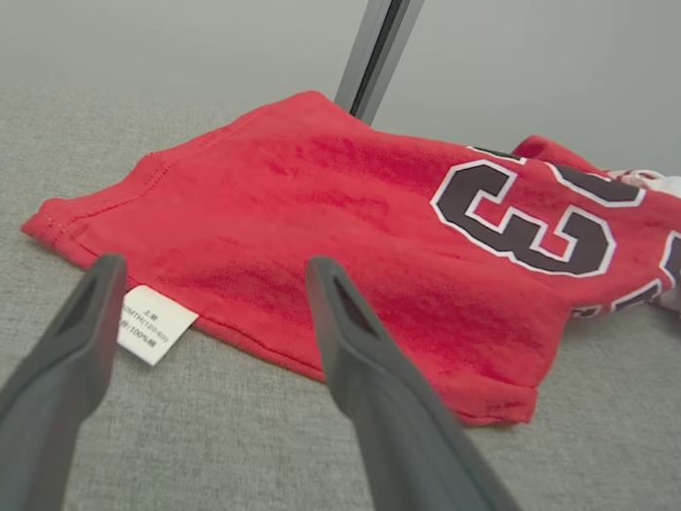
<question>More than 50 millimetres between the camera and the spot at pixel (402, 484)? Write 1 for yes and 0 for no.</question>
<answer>1</answer>
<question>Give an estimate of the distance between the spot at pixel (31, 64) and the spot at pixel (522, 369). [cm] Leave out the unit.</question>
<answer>68.4</answer>
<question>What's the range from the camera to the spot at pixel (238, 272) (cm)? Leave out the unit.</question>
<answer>19.4</answer>
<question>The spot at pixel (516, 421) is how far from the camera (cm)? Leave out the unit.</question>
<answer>19.8</answer>
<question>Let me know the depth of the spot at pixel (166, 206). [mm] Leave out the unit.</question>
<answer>225</answer>
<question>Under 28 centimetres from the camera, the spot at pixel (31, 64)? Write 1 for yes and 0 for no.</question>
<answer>0</answer>
